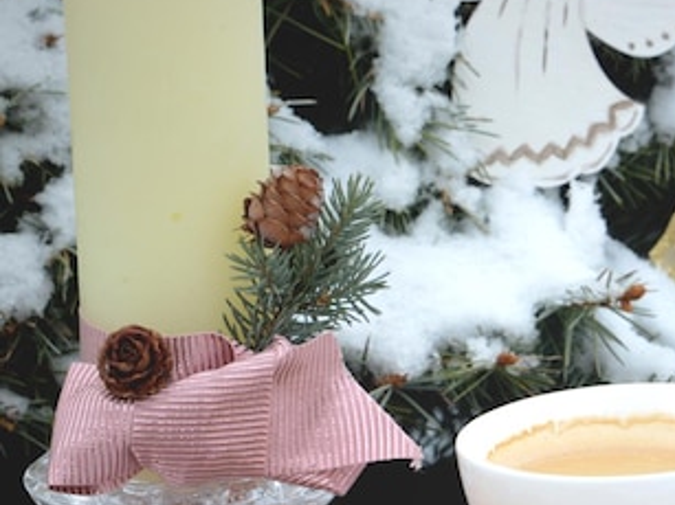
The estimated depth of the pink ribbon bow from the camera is 76 centimetres.
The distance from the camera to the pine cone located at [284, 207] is 77 centimetres.
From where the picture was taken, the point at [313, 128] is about 93 centimetres away.
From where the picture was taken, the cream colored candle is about 77 centimetres away.
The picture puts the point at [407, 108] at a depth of 93 centimetres.
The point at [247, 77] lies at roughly 79 centimetres from the camera.
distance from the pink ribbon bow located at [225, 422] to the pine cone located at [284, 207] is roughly 6 centimetres
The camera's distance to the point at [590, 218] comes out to 97 centimetres.
